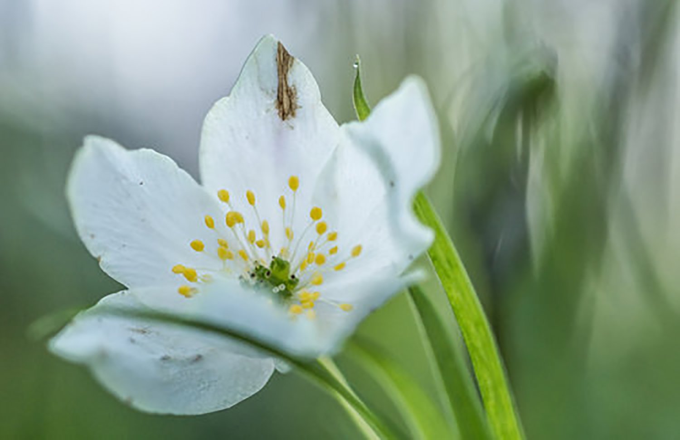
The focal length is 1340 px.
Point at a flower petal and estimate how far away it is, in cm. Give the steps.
Pixel: (160, 361)
Edges: (55, 336), (259, 389)
Size in pixels = √((259 − 55)² + (389 − 336)²) = 211 px
True size ≈ 1.7 cm
Depth = focal length × true size ÷ size in pixels = 1340 × 1.7 ÷ 211 = 10.8 cm
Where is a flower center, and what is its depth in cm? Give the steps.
Pixel: (267, 261)
Edges: (190, 245), (358, 256)
Size in pixels = √((358 − 190)² + (256 − 245)²) = 168 px
True size ≈ 1.5 cm
Depth = focal length × true size ÷ size in pixels = 1340 × 1.5 ÷ 168 = 12.0 cm
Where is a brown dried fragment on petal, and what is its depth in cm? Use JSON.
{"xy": [284, 86], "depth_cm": 12.4}
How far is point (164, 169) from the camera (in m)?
0.119
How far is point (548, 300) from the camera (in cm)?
16.4
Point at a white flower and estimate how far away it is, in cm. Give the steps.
Pixel: (249, 235)
Edges: (72, 360), (428, 102)
Size in pixels = √((428 − 72)² + (360 − 102)²) = 440 px
True size ≈ 3.8 cm
Depth = focal length × true size ÷ size in pixels = 1340 × 3.8 ÷ 440 = 11.6 cm
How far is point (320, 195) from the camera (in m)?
0.118
